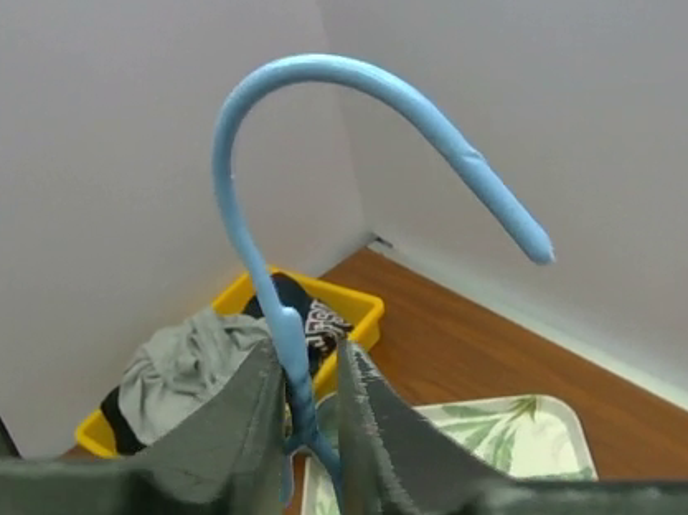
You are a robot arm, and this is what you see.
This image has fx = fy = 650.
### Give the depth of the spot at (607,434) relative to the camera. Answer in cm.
approx. 71.7 cm

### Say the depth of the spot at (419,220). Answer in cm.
approx. 100.6 cm

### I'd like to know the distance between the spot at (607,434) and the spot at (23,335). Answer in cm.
approx. 71.3 cm

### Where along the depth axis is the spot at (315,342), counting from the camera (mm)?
approx. 822 mm

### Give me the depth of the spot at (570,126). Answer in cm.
approx. 69.7 cm

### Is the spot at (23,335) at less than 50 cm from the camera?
no

